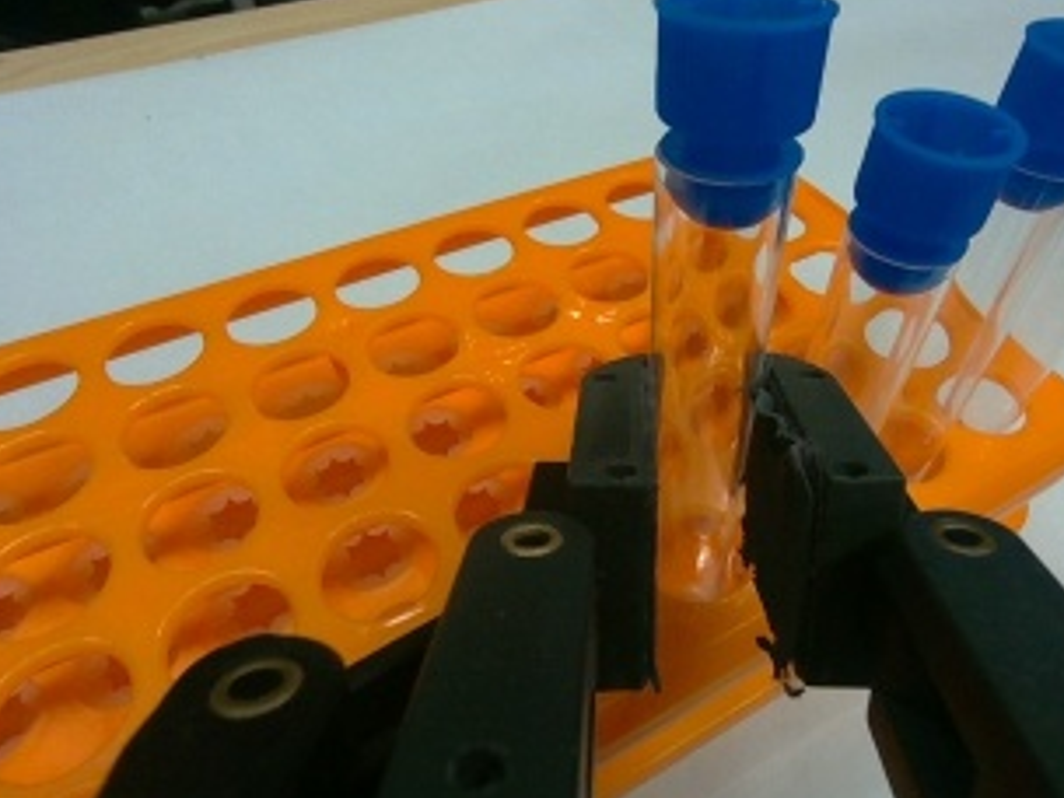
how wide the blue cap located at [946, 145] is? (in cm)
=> Somewhere near 1.4 centimetres.
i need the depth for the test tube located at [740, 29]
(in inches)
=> It's 2.4 inches away.
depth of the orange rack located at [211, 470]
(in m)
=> Roughly 0.132 metres from the viewpoint.
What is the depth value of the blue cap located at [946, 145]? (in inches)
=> About 3.3 inches from the camera.
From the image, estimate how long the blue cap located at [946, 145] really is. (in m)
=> close to 0.023 metres
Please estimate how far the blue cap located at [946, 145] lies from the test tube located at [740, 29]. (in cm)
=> Just about 3.5 centimetres.
